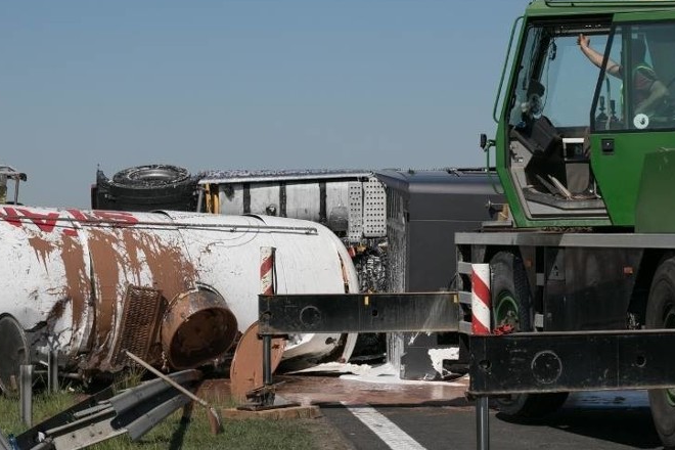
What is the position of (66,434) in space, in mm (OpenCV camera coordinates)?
(-1794, 1387, 8566)

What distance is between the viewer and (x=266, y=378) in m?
12.5

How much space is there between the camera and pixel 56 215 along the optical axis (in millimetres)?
16583

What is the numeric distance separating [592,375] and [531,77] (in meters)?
5.16

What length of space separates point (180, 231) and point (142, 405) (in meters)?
7.52

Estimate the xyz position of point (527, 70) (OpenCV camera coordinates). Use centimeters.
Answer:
(183, -150, 1251)

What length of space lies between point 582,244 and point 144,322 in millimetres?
7364

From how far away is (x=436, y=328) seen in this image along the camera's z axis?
42.5 feet

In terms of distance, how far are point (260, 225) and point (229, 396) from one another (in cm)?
474

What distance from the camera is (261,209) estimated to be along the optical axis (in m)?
23.8

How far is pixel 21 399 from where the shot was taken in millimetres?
11766

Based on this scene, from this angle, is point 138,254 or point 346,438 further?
point 138,254

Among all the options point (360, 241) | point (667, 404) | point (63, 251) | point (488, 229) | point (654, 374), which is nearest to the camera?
point (654, 374)

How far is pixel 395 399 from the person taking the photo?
46.3ft

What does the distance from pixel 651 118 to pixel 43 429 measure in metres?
5.51

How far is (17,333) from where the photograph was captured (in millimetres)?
14716

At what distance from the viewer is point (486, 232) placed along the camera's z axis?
1304 centimetres

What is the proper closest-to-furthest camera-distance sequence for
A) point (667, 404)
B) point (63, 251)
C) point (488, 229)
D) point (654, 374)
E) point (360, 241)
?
point (654, 374), point (667, 404), point (488, 229), point (63, 251), point (360, 241)

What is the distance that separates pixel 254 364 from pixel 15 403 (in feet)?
8.44

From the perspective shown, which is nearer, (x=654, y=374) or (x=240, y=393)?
(x=654, y=374)

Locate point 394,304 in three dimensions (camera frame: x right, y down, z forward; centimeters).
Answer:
(56, 79, 1284)

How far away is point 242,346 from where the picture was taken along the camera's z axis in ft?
46.4
